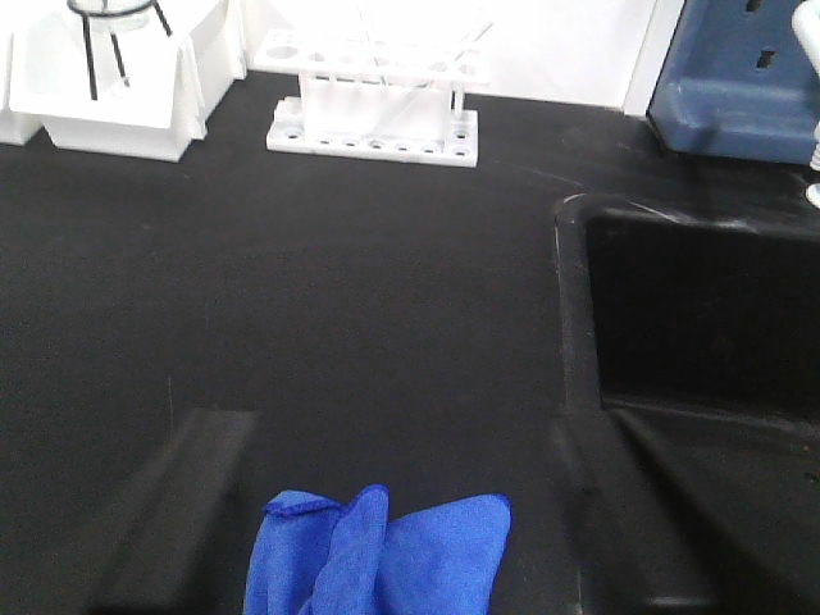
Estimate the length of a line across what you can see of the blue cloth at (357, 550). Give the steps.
Actual size ≈ 13.9 cm
Opposite edges: (254, 550), (502, 550)
Apparent size = 502 − 254 = 248 px
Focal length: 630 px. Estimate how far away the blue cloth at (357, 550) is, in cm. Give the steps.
Distance = focal length × actual size / apparent size = 630 × 13.9 / 248 = 35.3 cm
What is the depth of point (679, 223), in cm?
60.9
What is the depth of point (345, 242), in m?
0.56
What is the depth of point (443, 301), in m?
0.52
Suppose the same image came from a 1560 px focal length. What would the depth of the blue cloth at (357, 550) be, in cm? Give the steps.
Distance = focal length × actual size / apparent size = 1560 × 13.9 / 248 = 87.4 cm
